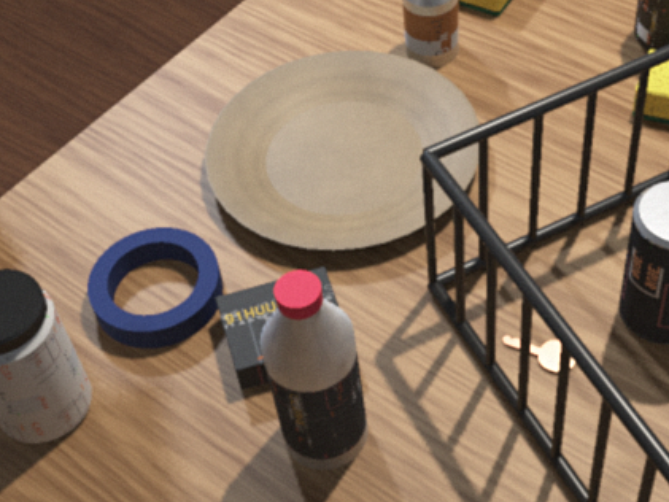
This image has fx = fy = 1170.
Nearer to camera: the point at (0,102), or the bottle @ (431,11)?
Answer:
bottle @ (431,11)
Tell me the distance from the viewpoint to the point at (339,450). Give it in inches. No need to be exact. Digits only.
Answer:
33
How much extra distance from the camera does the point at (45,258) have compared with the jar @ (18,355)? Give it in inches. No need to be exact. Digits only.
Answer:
8
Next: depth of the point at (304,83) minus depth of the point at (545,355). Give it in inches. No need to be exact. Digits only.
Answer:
8
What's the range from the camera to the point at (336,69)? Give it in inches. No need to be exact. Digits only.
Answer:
44
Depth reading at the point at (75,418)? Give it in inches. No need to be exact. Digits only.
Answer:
35
